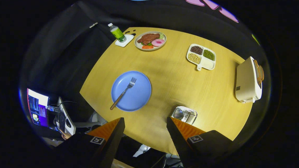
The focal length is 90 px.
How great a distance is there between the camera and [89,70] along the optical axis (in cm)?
85.1

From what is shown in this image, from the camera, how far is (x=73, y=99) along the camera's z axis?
78.9 centimetres

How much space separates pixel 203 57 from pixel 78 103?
4.782 feet

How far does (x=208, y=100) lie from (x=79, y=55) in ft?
3.74

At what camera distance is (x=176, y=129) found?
0.10 meters

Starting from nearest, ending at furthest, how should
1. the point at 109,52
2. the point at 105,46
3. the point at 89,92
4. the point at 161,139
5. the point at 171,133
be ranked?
the point at 171,133
the point at 161,139
the point at 89,92
the point at 109,52
the point at 105,46

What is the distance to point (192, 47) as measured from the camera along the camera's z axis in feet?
1.31

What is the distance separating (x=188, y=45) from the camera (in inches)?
16.62

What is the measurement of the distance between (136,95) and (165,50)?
12.50 inches

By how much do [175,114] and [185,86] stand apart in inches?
5.59

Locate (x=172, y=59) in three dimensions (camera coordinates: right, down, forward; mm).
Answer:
(121, -148, 416)

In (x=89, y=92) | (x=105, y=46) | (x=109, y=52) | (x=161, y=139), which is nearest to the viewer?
(x=161, y=139)

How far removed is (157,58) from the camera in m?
0.44

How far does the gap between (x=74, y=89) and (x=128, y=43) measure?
905mm

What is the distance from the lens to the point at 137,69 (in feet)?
1.45

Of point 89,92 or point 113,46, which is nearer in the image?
point 89,92

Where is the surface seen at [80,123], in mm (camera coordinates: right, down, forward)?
(-1195, 774, 957)

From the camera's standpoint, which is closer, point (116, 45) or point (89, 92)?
point (89, 92)

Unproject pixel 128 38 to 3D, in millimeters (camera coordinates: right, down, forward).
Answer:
(-157, -404, 554)

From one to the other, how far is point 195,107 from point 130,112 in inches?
11.58

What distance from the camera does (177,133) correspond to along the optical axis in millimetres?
93

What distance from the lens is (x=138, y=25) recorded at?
604mm

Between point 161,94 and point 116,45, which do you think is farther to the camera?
point 116,45
